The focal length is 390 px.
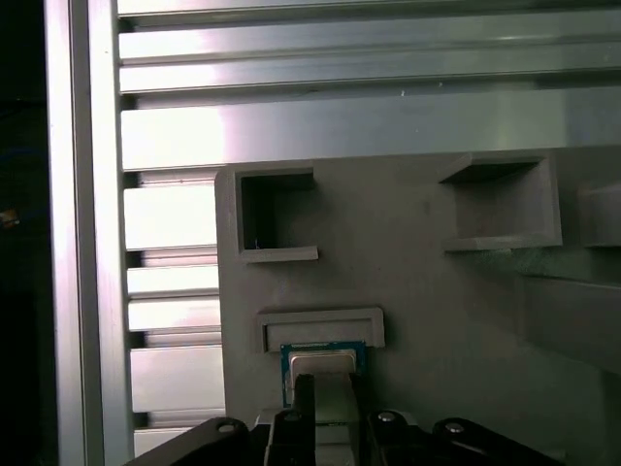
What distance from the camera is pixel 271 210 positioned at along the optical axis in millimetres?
184

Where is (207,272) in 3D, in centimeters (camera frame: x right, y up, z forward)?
(-5.2, -1.7, 19.1)

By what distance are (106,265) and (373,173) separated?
140mm

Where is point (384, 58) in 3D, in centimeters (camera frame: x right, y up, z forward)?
(3.8, 9.1, 19.5)

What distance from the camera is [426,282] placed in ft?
0.603

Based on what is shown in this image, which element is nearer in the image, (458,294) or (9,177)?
(458,294)

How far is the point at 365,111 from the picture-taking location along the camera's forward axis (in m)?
0.193

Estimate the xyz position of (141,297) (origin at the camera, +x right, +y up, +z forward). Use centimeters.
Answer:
(-8.5, -3.0, 19.2)

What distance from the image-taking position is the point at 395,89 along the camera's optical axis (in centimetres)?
19.6

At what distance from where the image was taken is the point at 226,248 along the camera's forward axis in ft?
0.610

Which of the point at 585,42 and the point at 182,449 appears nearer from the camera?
the point at 182,449

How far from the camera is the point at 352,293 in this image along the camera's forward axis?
18.4 cm

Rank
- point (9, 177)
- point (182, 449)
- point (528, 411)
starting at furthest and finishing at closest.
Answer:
point (9, 177), point (528, 411), point (182, 449)

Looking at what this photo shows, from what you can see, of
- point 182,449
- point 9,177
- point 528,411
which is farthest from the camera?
point 9,177

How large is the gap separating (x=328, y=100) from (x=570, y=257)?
0.466 ft

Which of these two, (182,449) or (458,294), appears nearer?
(182,449)

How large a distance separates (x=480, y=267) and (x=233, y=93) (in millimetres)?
150

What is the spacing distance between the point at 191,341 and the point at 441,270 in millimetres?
127

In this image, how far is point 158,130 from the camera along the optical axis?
19.3 cm

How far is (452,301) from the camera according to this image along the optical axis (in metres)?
0.184

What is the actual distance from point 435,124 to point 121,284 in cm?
17.7

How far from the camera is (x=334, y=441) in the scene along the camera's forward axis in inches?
4.80

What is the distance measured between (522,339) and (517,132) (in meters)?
0.103
